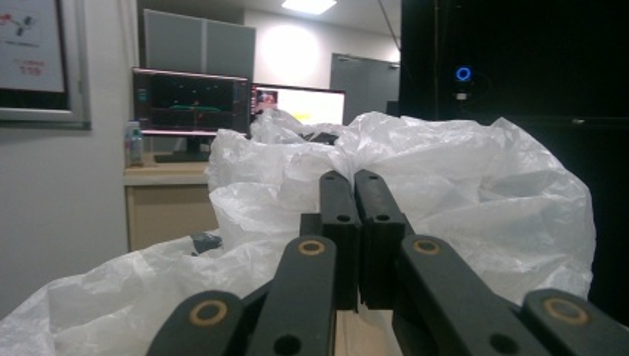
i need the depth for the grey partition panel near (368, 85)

5397 millimeters

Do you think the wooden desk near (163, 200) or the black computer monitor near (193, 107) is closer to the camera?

the wooden desk

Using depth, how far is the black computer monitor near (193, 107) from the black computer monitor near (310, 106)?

680 millimeters

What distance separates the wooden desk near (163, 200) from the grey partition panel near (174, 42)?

1123 millimeters

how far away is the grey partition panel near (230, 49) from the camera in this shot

2138 millimeters

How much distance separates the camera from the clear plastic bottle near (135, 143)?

1400 millimeters

